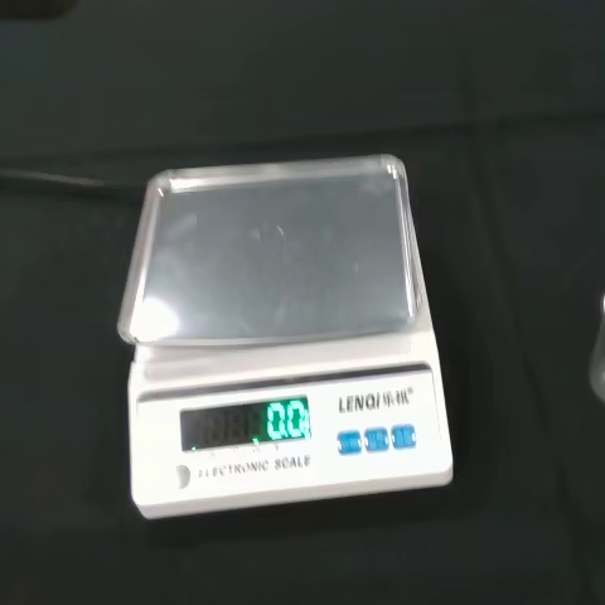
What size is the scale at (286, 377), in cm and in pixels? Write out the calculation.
Real size ≈ 18.4 cm
Opposite edges: (135, 347), (429, 313)
Size in pixels = √((429 - 135)² + (347 - 313)²) = 296 px
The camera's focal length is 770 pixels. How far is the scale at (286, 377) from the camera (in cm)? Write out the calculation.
Depth = focal length × real size / size in pixels = 770 × 18.4 / 296 = 47.9 cm
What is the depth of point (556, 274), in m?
0.571
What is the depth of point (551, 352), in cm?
52.6
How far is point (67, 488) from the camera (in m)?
0.479
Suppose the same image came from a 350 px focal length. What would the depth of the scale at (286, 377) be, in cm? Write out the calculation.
Depth = focal length × real size / size in pixels = 350 × 18.4 / 296 = 21.8 cm
